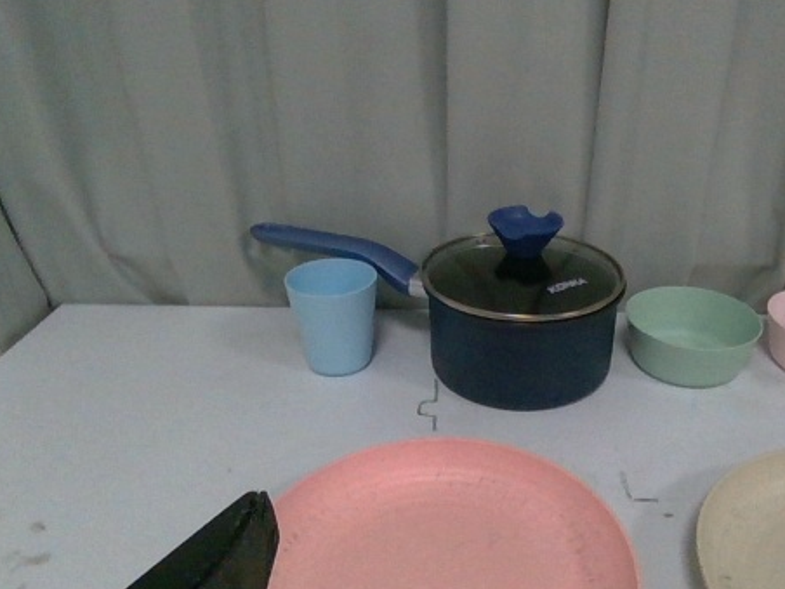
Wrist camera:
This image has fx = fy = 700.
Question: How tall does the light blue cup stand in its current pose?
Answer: 85 millimeters

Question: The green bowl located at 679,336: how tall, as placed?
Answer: 45 millimeters

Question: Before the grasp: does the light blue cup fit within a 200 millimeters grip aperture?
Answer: Yes

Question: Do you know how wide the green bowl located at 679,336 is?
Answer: 117 millimeters

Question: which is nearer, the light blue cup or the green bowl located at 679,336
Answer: The light blue cup

